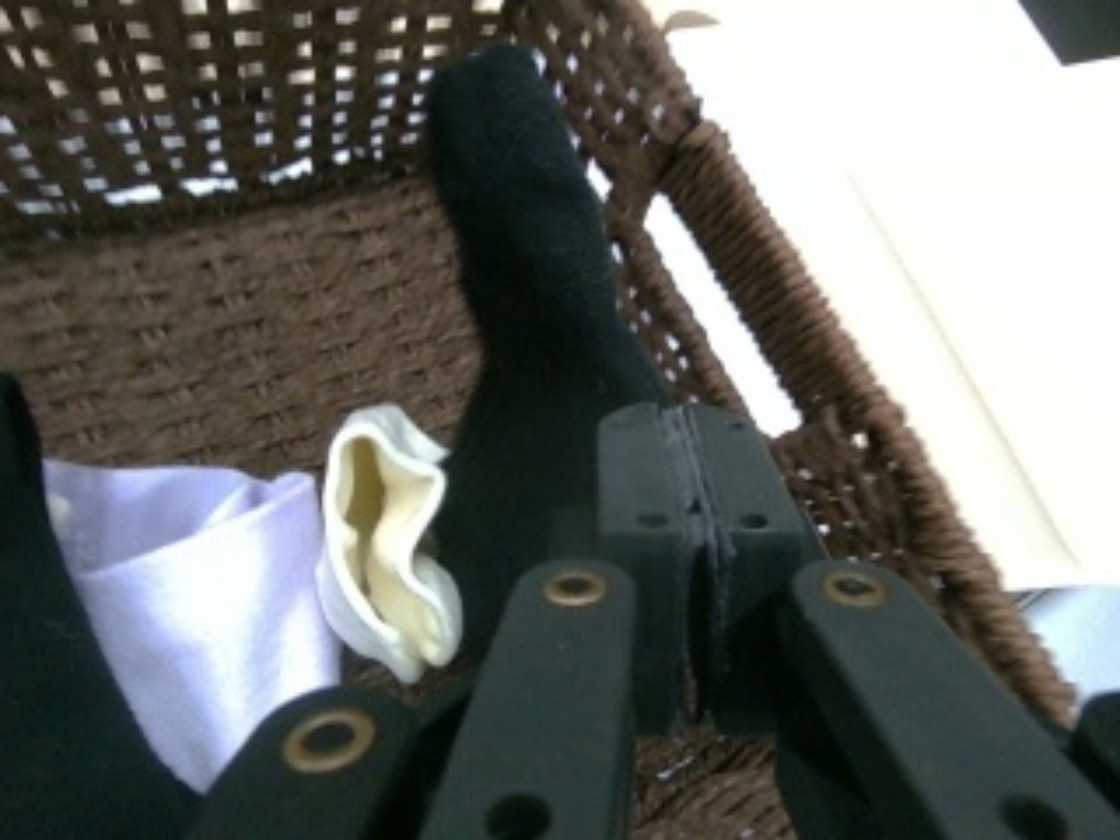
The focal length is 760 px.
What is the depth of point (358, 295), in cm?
26.8
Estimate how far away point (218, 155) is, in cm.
24.9
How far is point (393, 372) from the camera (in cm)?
26.2
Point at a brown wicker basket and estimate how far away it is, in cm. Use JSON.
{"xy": [834, 474], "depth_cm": 19.8}
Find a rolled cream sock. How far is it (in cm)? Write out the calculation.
Location: (383, 533)
Endpoints: (371, 409), (396, 677)
Size in the image = √((396 - 371)² + (677 - 409)²) = 269 px
Physical size ≈ 7.0 cm
Distance from the camera = focal length · physical size / size in the image = 760 · 7.0 / 269 = 19.8 cm
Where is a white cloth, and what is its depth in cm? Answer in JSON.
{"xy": [208, 593], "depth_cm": 18.4}
